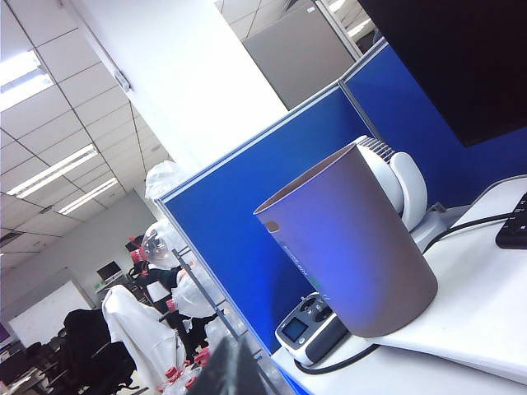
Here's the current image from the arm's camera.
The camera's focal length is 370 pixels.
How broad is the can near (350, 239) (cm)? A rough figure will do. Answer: Somewhere near 17cm.
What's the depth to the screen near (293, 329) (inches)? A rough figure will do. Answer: Looks like 31in.
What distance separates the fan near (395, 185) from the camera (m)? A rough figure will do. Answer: About 0.79m from the camera.
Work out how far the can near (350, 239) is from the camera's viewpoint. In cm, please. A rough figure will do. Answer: 52cm from the camera.
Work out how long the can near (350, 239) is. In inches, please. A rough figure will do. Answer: I'd say 12in.
